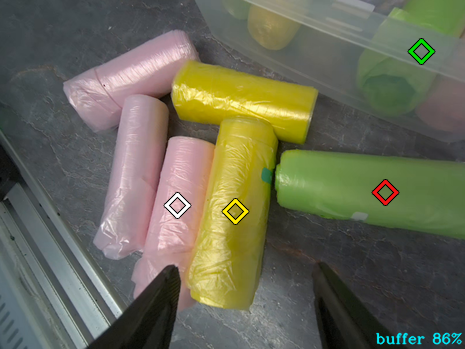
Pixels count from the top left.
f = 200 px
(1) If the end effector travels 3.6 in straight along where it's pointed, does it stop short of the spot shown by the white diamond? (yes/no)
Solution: no
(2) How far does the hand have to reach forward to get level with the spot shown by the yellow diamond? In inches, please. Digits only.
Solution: 2.2
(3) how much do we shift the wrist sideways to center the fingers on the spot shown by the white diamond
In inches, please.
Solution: 2.3 left
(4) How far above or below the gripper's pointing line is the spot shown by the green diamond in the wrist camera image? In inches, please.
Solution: 3.7 up
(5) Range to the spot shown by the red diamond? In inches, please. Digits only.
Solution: 5.6
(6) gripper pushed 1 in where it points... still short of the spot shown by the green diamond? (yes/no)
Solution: yes
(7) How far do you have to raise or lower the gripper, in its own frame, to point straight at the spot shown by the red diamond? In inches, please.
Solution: 0.4 up
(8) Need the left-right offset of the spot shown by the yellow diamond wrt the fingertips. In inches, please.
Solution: 0.3 left
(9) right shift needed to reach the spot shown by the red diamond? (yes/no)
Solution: yes
